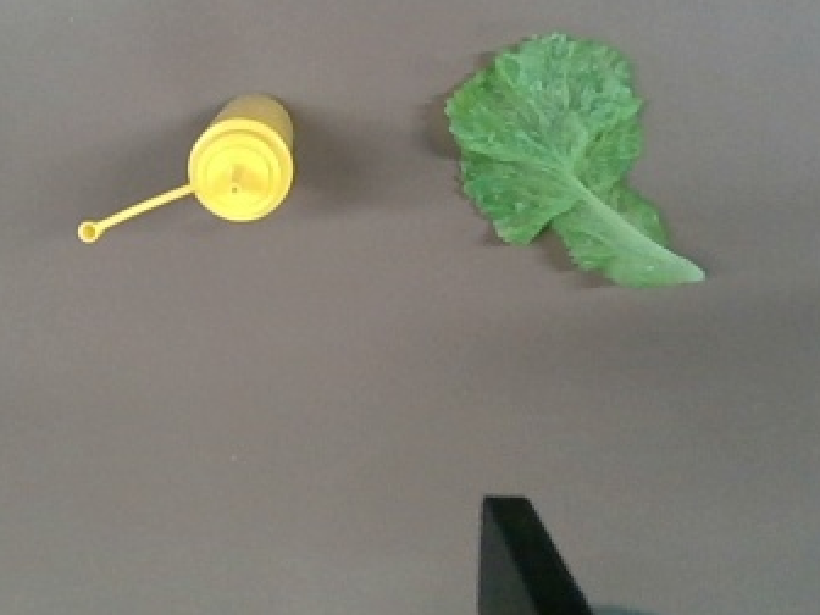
### Looking at the front of a transparency of this image, is the yellow squeeze bottle located at (237, 164) on the left or right of the lettuce leaf?
Left

### Copying the photo's arrangement of the lettuce leaf and the yellow squeeze bottle located at (237, 164) onto a shelf, which side would the lettuce leaf occupy, left or right?
Right

